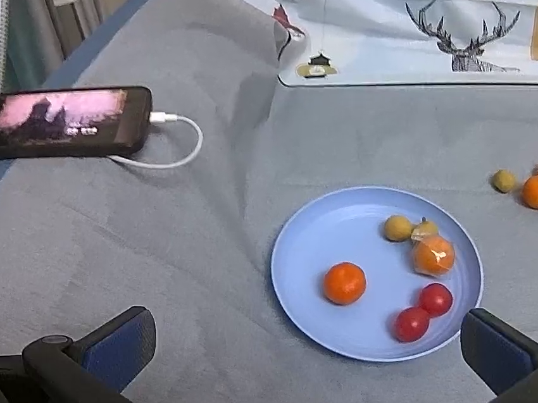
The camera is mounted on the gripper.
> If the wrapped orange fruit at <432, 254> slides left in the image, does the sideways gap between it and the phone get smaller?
yes
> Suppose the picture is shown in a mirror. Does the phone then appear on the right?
yes
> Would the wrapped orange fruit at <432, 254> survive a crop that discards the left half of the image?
yes
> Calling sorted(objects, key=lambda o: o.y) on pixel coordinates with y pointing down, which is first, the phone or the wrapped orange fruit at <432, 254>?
the phone
